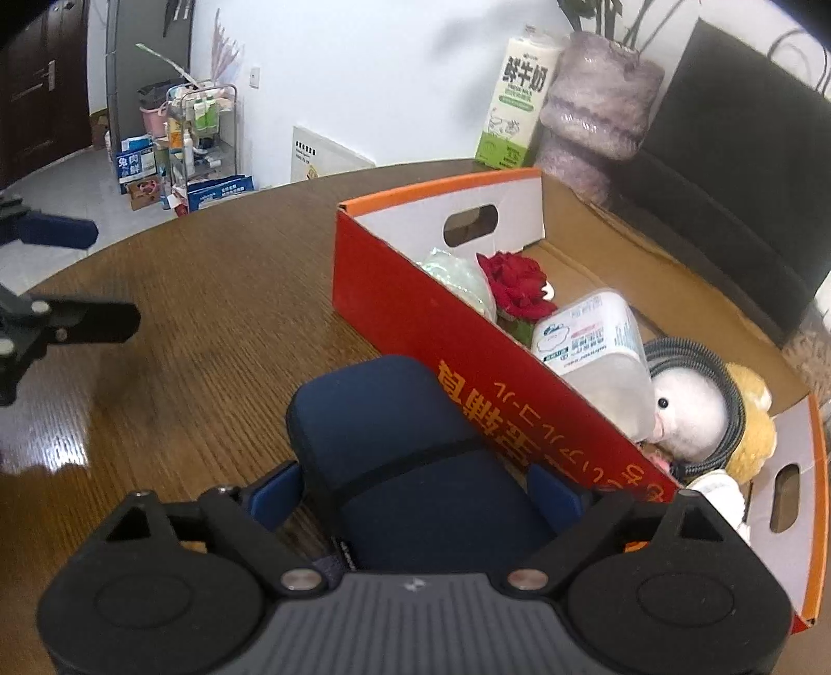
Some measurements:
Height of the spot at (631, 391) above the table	0.063 m.
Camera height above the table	0.166 m.
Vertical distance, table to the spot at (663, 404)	0.035 m.
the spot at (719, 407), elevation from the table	0.052 m.
